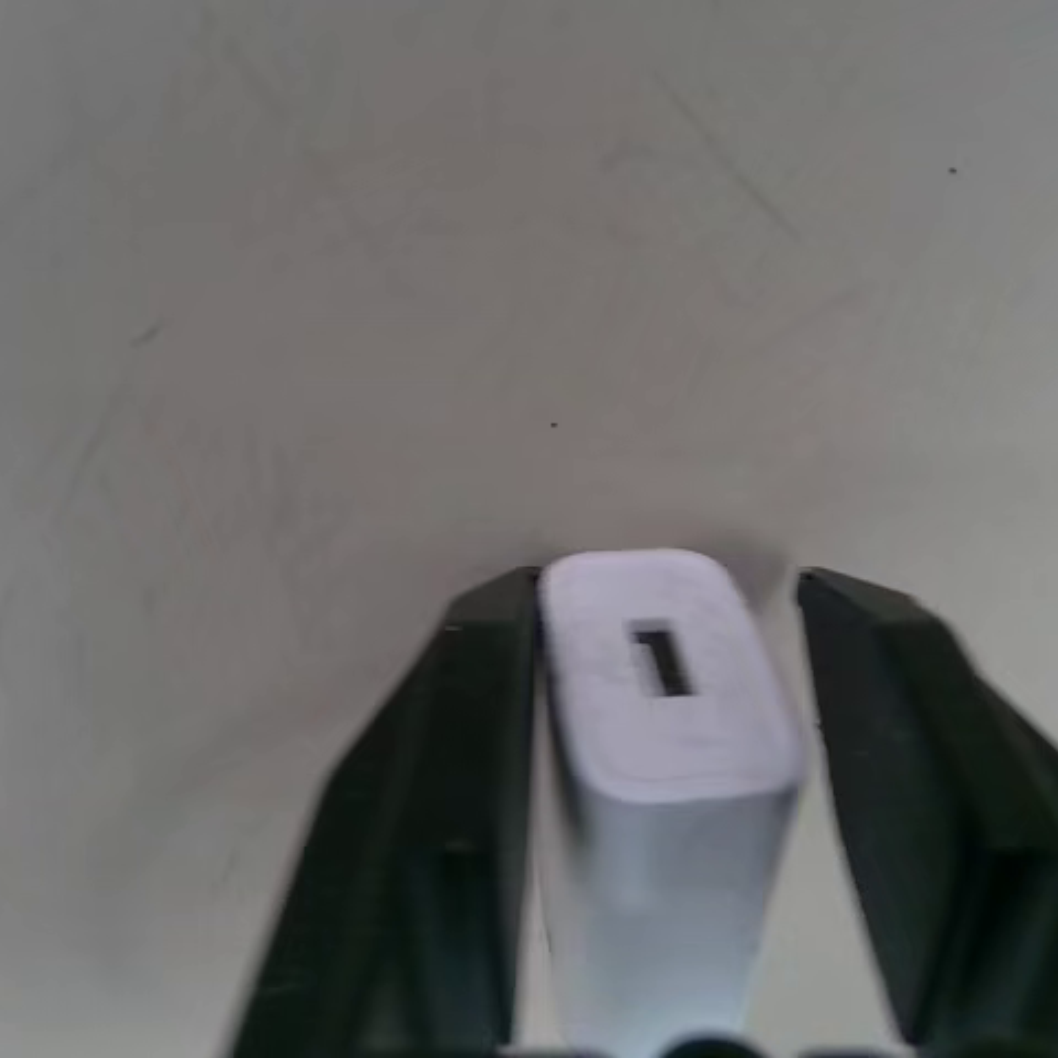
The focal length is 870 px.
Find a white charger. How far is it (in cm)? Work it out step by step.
Pixel: (682, 761)
Endpoints: (560, 804), (793, 802)
Size in pixels = √((793 - 560)² + (804 - 802)²) = 233 px
Physical size ≈ 2.3 cm
Distance = focal length × physical size / size in pixels = 870 × 2.3 / 233 = 8.6 cm
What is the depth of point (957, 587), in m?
0.113
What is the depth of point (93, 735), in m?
0.107
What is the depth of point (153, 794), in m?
0.113
